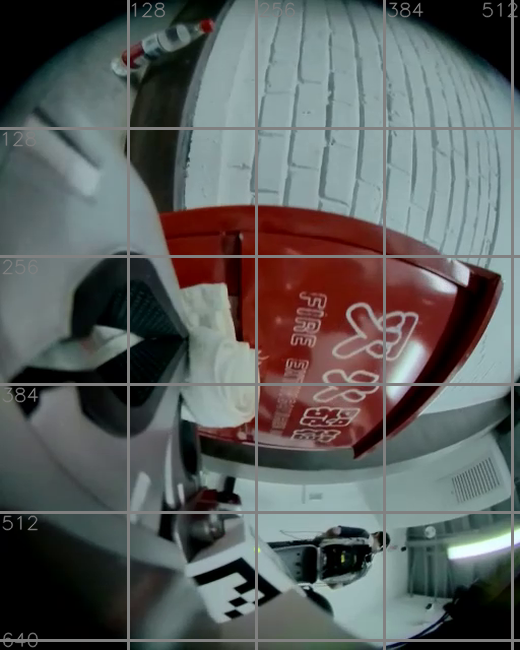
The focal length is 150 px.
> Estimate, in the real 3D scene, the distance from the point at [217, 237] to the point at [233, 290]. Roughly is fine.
4 cm
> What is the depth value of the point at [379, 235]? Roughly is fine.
7 cm
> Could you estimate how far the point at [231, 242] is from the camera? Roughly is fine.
8 cm
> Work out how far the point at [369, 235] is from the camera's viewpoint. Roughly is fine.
7 cm
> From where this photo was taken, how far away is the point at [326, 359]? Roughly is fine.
12 cm
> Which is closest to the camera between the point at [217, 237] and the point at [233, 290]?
the point at [217, 237]
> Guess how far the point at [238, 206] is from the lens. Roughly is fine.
7 cm
